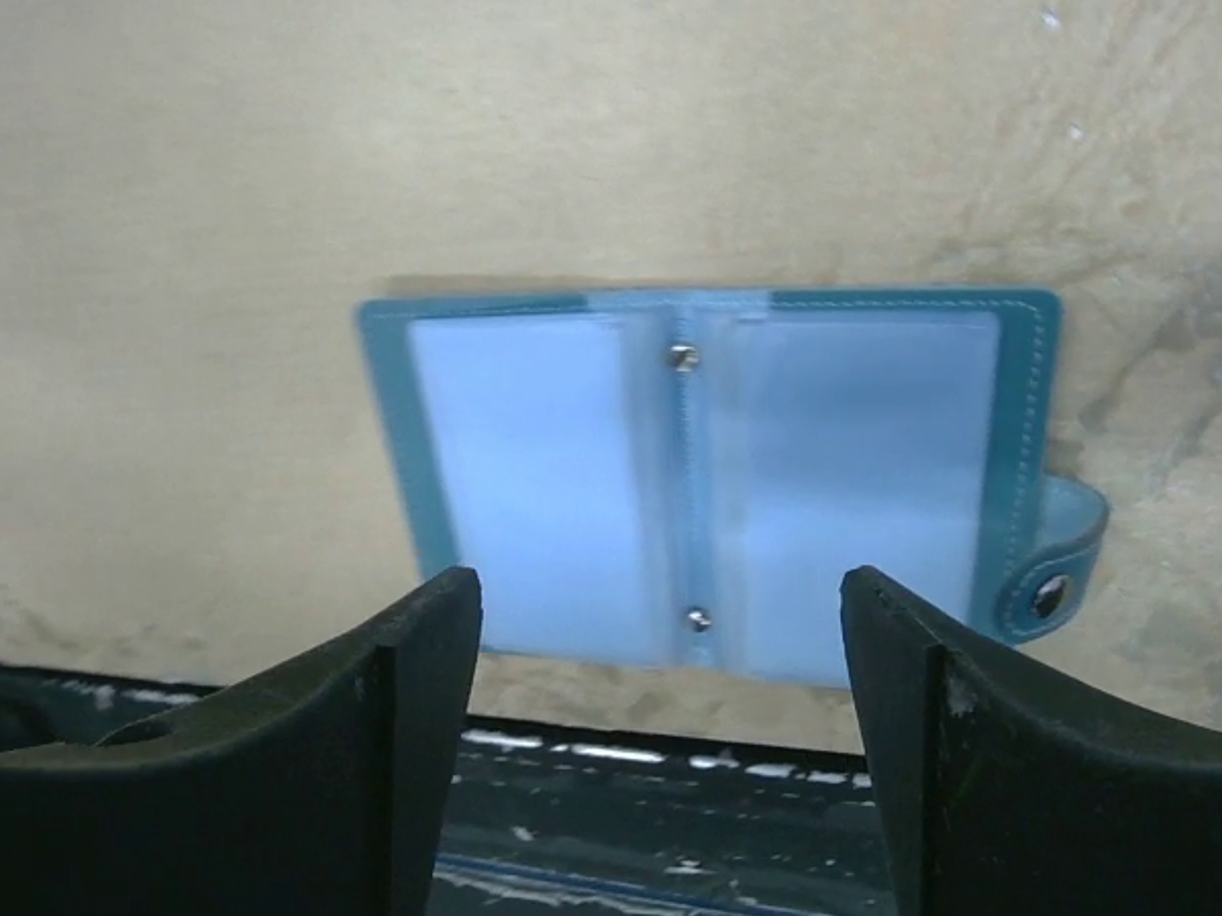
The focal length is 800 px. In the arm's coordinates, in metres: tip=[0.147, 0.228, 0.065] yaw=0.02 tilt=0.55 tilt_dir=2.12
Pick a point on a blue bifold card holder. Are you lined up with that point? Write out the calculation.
Blue bifold card holder: at (659, 470)
Spot straight below the gripper: (725, 479)
Error right in the image ≈ -0.017 m
Error up in the image ≈ 0.000 m
Image right, in the arm's axes = (cos(yaw), sin(yaw)) = (cos(0.02), sin(0.02)) = (1.000, 0.020)
Image up, in the arm's axes = (-sin(yaw), cos(yaw)) = (-0.020, 1.000)
Move = error right * image right + error up * image up = -0.017 * (1.000, 0.020) + 0.000 * (-0.020, 1.000) = (-0.017, 0.000) m
Goal = tip + move = (0.147, 0.228) + (-0.017, 0.000) = (0.130, 0.228) m
Distance to move = sqrt((-0.017)^2 + 0.000^2) = 0.017 m
Lined up (within 0.02 m)? 0.017 < 0.02, so yes
